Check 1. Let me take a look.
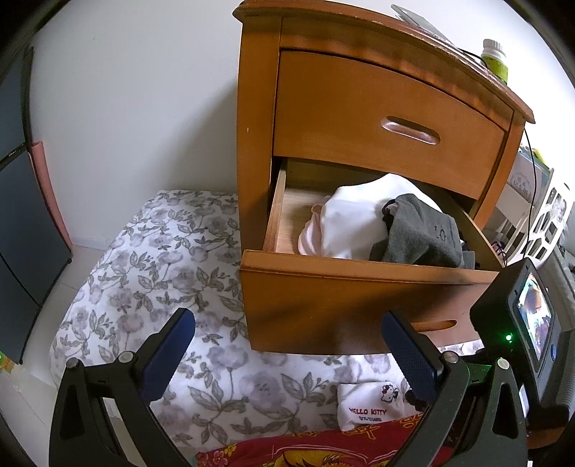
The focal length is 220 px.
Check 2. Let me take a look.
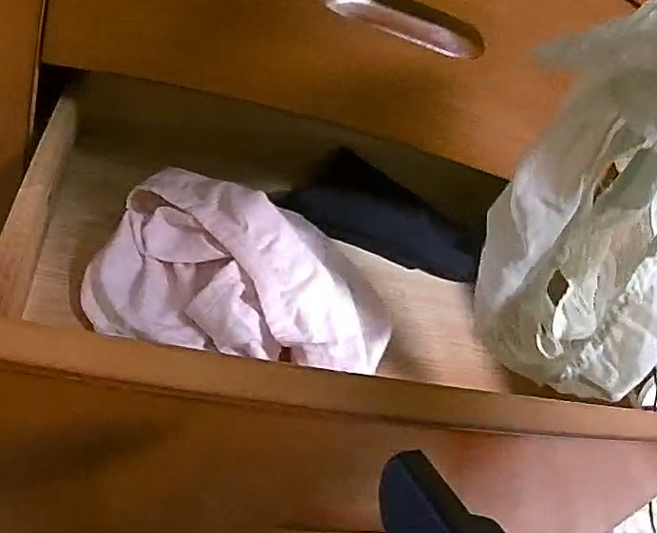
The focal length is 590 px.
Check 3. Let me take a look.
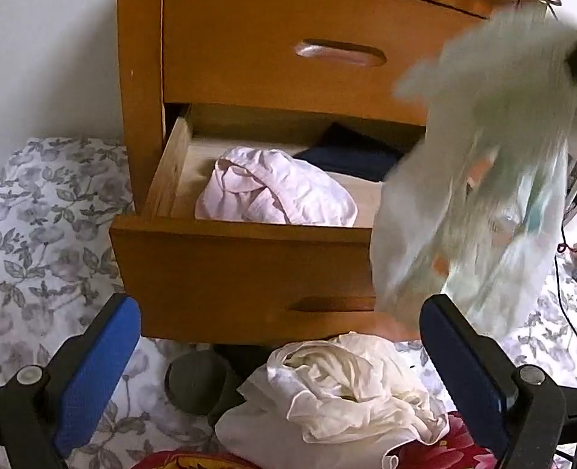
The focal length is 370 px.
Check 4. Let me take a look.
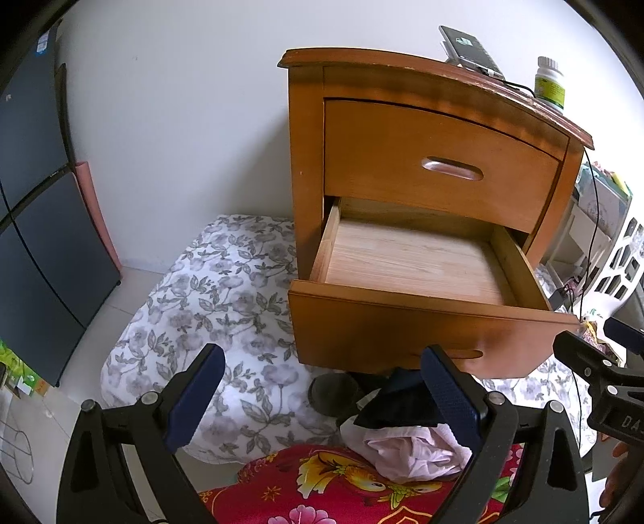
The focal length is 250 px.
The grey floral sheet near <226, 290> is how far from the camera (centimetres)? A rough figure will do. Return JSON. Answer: {"answer_cm": 59}
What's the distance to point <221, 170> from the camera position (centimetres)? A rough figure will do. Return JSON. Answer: {"answer_cm": 77}
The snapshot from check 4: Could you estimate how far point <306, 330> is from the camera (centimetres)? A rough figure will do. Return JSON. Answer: {"answer_cm": 27}
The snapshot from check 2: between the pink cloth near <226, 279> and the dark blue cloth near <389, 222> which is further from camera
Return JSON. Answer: {"answer": "dark blue cloth"}
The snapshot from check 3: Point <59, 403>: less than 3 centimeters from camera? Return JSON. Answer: {"answer": false}
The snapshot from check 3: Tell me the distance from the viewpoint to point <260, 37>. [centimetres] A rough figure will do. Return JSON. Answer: {"answer_cm": 34}
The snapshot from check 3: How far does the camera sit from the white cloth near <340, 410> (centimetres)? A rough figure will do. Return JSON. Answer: {"answer_cm": 28}
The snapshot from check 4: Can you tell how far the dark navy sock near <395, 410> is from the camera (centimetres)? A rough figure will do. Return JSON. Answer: {"answer_cm": 25}
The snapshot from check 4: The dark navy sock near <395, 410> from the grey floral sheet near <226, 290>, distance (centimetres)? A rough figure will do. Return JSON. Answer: {"answer_cm": 48}
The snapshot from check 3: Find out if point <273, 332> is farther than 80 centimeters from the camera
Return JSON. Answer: {"answer": false}
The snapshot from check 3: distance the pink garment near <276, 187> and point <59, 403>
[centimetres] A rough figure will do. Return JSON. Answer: {"answer_cm": 34}
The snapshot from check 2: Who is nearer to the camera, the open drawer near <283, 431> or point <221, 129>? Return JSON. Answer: {"answer": "open drawer near <283, 431>"}
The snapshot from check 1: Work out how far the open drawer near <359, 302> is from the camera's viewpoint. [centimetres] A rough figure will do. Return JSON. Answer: {"answer_cm": 16}
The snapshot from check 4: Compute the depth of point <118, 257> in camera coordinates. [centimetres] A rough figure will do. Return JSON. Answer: {"answer_cm": 128}
